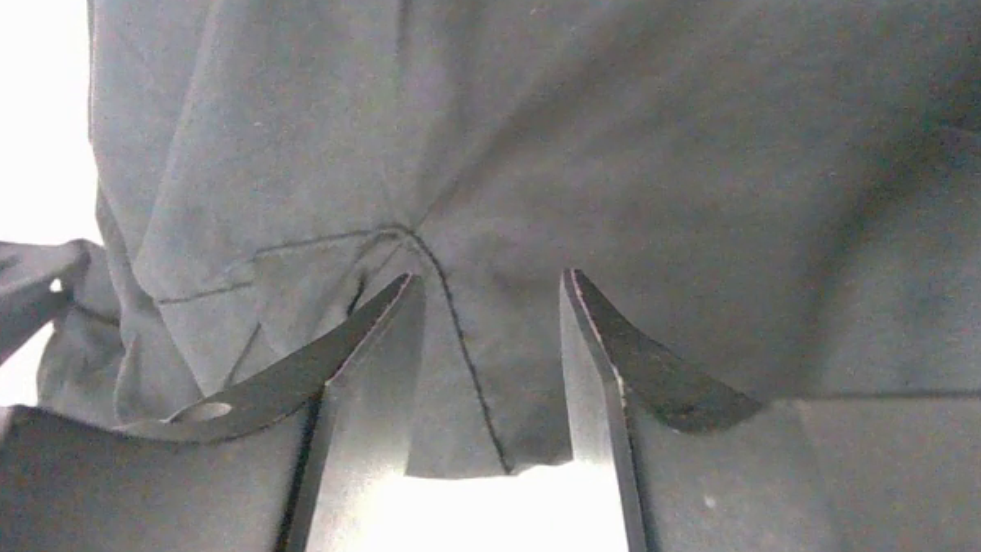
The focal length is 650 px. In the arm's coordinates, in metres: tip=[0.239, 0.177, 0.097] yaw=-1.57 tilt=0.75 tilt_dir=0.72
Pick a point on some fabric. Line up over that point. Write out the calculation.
Fabric: pixel (697, 57)
Spot straight below the gripper: (578, 224)
Error right in the image ~ 0.029 m
Error up in the image ~ 0.048 m
Image right, in the arm's axes = (cos(yaw), sin(yaw)) = (cos(-1.57), sin(-1.57)) = (0.001, -1.000)
Image up, in the arm's axes = (-sin(yaw), cos(yaw)) = (1.000, 0.001)
Move = error right * image right + error up * image up = 0.029 * (0.001, -1.000) + 0.048 * (1.000, 0.001) = (0.048, -0.029) m
Goal = tip + move = (0.239, 0.177) + (0.048, -0.029) = (0.287, 0.148) m
Length of the move = sqrt(0.048**2 + (-0.029)**2) = 0.056 m
Already lined up (within 0.02 m)? 0.056 >= 0.02, so no
